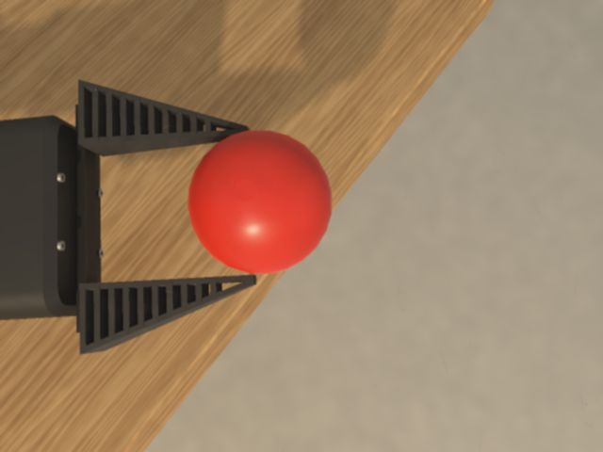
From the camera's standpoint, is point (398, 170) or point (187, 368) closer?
point (187, 368)

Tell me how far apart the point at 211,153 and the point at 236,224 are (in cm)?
4.0

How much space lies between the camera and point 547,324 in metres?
1.202

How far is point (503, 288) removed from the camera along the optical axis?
4.072 ft

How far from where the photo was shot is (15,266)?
312mm

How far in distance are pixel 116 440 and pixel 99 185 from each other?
0.167 meters

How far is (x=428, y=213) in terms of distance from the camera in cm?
133.0

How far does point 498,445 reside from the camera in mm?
1108

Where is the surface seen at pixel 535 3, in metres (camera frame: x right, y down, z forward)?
(0.568, -0.541, 1.580)

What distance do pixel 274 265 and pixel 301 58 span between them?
11.64 inches

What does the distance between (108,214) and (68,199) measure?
168 millimetres

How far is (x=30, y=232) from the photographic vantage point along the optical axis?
0.313m

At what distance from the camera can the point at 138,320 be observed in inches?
12.55

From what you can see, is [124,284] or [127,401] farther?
[127,401]

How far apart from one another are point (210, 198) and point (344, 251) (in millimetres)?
1016

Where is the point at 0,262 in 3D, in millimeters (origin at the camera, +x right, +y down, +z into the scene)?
(-145, 17, 313)

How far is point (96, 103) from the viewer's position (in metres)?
0.334

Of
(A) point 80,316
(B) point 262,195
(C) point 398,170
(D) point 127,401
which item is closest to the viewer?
(B) point 262,195

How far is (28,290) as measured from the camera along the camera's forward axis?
309 mm

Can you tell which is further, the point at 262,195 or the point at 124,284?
the point at 124,284

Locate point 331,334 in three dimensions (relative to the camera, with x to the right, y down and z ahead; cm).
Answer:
(5.6, 20.4, 122.3)

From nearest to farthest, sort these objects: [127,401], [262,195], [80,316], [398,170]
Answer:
1. [262,195]
2. [80,316]
3. [127,401]
4. [398,170]

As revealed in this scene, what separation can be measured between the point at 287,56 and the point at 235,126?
246 millimetres
